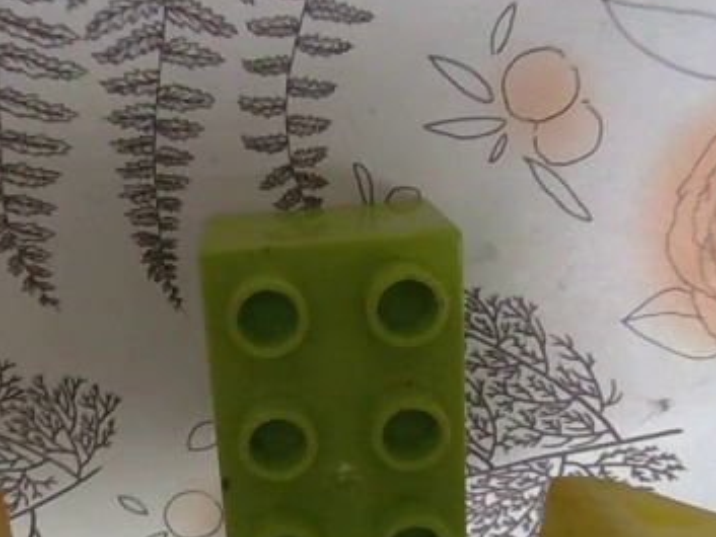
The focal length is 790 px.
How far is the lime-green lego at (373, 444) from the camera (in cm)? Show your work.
Real span ≈ 3.0 cm
Edges: (220, 455), (465, 438)
Span in the image = √((465 - 220)² + (455 - 438)²) = 246 px
Distance = focal length · real span / span in the image = 790 · 3.0 / 246 = 9.6 cm
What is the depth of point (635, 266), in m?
0.11
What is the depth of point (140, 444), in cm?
11.9
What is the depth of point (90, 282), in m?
0.11
